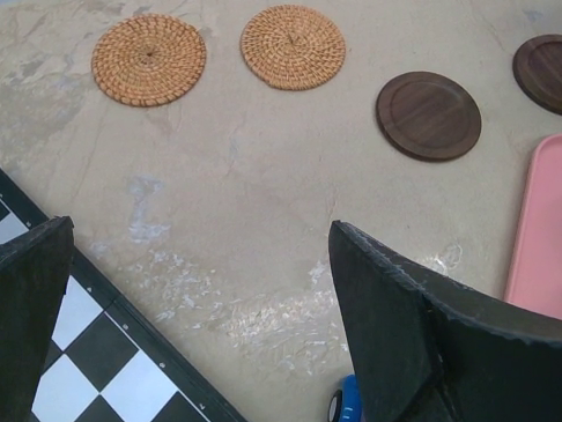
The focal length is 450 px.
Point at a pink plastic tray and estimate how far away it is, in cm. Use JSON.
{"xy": [547, 281], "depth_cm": 32.9}
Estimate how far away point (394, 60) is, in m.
0.424
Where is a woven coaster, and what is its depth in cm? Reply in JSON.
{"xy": [149, 57], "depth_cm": 42.5}
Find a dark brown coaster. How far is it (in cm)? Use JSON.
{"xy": [429, 117], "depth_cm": 38.8}
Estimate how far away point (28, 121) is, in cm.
40.0
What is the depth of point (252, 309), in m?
0.327
